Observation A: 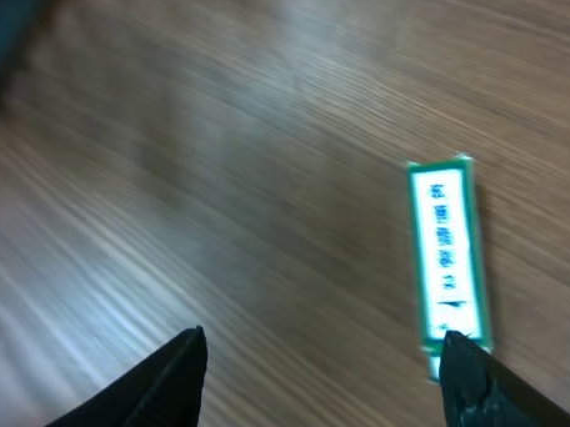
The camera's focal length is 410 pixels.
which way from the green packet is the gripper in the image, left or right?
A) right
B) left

B) left

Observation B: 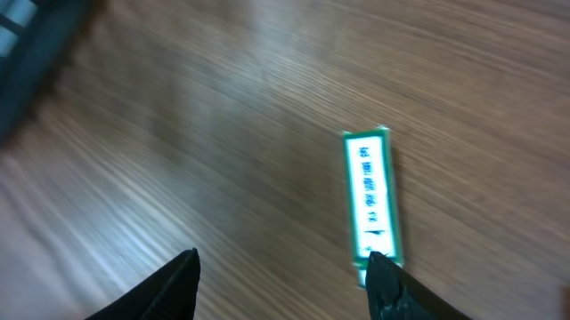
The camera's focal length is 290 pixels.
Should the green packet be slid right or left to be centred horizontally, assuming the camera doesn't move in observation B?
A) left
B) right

A) left

